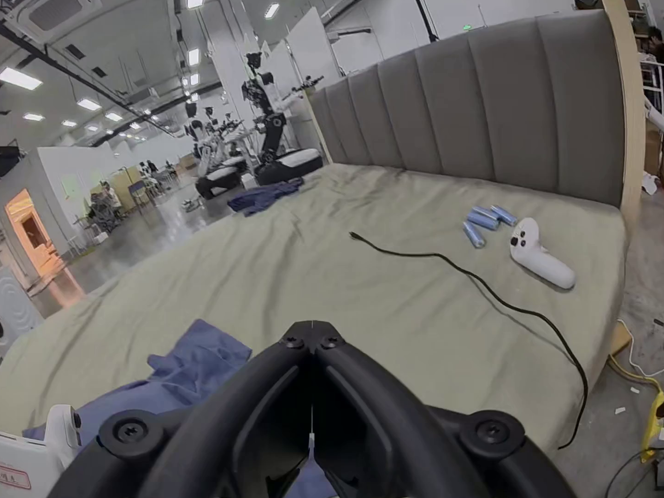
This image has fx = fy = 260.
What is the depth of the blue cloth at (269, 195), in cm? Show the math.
Actual size: about 30.5 cm
Endpoints: (232, 208), (302, 184)
Size in the image = sqrt((302 - 232)^2 + (208 - 184)^2) = 74 px
Distance = focal length * actual size / size in the image = 260 * 30.5 / 74 = 107.2 cm
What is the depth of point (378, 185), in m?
0.74
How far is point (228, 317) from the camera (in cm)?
43.3
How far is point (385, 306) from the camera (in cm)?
34.4
